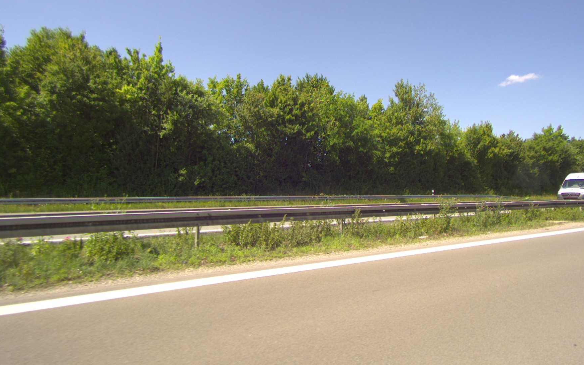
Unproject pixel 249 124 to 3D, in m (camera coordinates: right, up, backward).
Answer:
(-3.95, 5.13, -30.37)

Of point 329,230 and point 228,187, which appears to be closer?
point 329,230

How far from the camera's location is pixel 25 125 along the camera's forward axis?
891 inches

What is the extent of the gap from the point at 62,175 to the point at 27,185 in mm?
2209

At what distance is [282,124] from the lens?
32.6 m

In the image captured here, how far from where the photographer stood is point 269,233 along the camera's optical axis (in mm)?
7118

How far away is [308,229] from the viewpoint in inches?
318

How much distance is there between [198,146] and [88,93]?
9396mm

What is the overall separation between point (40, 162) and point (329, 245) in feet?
81.6

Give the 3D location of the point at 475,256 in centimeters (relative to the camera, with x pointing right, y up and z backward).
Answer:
(363, -142, -663)

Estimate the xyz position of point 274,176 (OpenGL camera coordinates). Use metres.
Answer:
(-1.83, 0.58, -33.78)

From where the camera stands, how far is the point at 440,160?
45.6 metres

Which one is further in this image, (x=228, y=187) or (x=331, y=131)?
(x=331, y=131)

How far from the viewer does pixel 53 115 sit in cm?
2237

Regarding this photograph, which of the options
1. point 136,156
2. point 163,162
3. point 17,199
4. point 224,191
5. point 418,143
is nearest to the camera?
point 17,199

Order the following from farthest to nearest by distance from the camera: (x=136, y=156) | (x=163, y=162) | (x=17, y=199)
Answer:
(x=163, y=162), (x=136, y=156), (x=17, y=199)

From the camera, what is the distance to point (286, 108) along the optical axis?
32.2 meters

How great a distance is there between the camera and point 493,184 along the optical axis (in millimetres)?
55184

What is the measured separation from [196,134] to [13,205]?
542 inches

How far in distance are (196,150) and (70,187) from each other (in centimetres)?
1015

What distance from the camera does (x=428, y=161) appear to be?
4480cm

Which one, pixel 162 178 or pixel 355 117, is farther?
pixel 355 117

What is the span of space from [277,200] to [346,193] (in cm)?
753
